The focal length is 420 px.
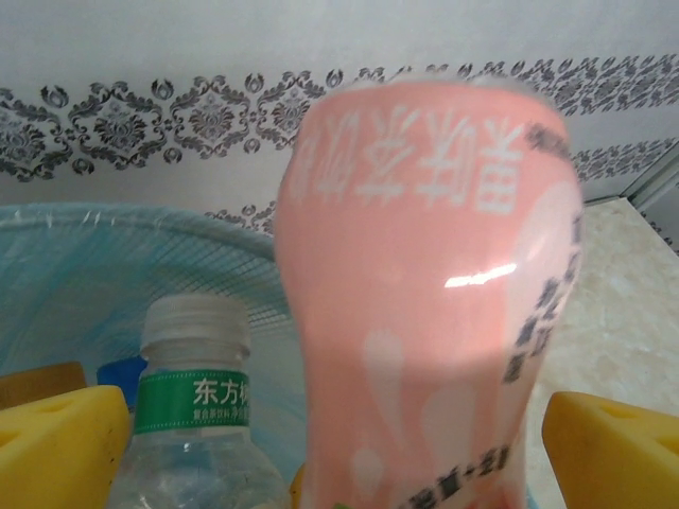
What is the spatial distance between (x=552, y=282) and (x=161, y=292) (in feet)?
0.45

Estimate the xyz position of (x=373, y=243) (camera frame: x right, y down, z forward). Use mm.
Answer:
(7, -2, 67)

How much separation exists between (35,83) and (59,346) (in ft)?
0.53

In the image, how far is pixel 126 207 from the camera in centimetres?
14.5

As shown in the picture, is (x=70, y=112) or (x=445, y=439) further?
(x=70, y=112)

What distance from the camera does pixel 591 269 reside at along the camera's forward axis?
570 millimetres

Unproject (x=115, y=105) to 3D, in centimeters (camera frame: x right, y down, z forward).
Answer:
(-13.6, -9.5, 25.8)

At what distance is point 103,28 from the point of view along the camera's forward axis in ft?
0.72

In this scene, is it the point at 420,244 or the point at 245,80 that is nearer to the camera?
the point at 420,244

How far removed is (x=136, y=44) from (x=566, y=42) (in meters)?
0.35

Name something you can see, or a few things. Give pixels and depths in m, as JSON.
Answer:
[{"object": "capped bottle", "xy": [196, 425], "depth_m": 0.135}]

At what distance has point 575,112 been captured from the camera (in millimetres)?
459

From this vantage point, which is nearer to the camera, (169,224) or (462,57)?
(169,224)

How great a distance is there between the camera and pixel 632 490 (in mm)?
68

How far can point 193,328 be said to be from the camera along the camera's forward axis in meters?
0.15

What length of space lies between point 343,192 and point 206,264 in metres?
0.10

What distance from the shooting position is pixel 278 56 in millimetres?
274

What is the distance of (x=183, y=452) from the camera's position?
0.13 m
